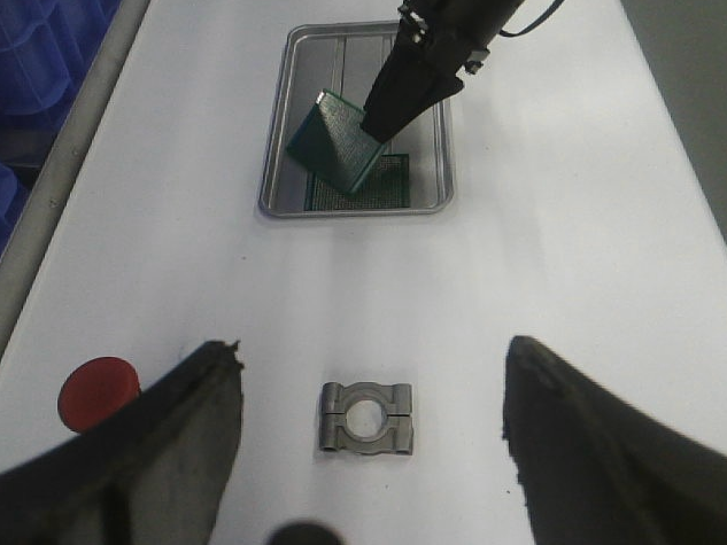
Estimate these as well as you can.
Input: Need the farther of pixel (530, 272) and pixel (195, 391) from the camera. Answer in a sentence.
Output: Between pixel (530, 272) and pixel (195, 391), the more distant from the lens is pixel (530, 272).
Input: Range to pixel (446, 195)? Give it in centimeters. Answer in a sentence.
Output: Judging by eye, pixel (446, 195) is 42.3 centimeters from the camera.
Input: Where along the depth axis is pixel (655, 124), counting from the camera? Give it in centimeters. Answer in a sentence.
Output: Pixel (655, 124) sits 44.8 centimeters from the camera.
Input: what's the real distance pixel (446, 195) to pixel (530, 272)
Give it in centimeters. Answer in a sentence.
Output: The actual distance between pixel (446, 195) and pixel (530, 272) is close to 8.6 centimeters.
Input: How far off is pixel (213, 421) from whoever took this picture? Give it in centimeters. Answer in a sentence.
Output: The range from the camera to pixel (213, 421) is 10.2 centimeters.
Input: depth check: pixel (26, 286) beyond pixel (641, 398)?
Output: yes
